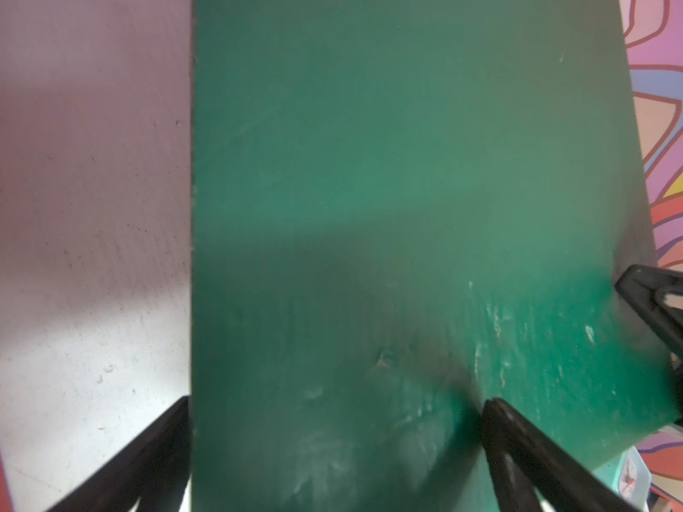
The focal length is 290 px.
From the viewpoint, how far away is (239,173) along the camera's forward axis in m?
0.070

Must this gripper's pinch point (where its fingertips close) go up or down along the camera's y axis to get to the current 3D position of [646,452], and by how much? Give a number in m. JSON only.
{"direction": "down", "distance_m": 0.206}

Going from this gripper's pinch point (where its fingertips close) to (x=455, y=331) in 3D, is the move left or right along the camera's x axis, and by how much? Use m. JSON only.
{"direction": "right", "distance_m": 0.041}

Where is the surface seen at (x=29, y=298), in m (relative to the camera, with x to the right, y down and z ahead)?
(-0.146, 0.019, 0.131)

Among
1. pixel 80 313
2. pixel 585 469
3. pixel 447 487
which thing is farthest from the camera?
pixel 80 313

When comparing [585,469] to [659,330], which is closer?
[585,469]

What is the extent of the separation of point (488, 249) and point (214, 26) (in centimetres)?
10.9

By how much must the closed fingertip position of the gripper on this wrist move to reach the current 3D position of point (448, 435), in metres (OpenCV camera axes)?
(0.038, 0.008, 0.002)

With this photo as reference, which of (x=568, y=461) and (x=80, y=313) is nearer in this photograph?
(x=568, y=461)

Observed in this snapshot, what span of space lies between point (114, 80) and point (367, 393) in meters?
0.197

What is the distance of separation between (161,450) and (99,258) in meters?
0.113

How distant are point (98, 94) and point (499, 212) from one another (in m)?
0.207

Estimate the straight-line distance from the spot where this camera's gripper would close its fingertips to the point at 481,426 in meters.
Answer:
0.049

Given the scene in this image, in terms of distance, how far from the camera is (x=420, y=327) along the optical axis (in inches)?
3.72

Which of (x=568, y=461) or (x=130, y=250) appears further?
(x=130, y=250)

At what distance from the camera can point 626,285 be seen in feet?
0.507

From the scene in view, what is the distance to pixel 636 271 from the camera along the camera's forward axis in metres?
0.154

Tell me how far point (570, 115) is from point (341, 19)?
0.132 metres

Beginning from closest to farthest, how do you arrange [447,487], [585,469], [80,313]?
[585,469] → [447,487] → [80,313]

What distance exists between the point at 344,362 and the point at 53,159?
172 millimetres

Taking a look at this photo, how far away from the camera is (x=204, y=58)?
0.224 ft

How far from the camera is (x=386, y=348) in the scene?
0.292 feet

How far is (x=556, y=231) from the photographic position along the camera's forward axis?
13.4 cm

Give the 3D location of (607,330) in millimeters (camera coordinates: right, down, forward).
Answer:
(136, 36, 150)

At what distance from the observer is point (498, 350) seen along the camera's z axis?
110 millimetres

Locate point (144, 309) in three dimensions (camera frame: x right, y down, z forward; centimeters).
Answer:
(-10.5, 2.6, 15.1)

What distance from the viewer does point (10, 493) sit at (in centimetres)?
12.4
